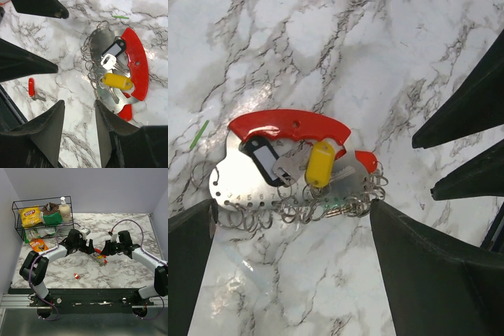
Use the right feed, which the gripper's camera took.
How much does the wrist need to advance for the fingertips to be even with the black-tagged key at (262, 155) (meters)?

0.080 meters

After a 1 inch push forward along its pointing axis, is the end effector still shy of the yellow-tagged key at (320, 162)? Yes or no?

Yes

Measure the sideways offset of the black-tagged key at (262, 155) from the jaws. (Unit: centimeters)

Left 3.0 centimeters

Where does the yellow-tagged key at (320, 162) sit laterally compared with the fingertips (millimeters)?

Right 21 millimeters

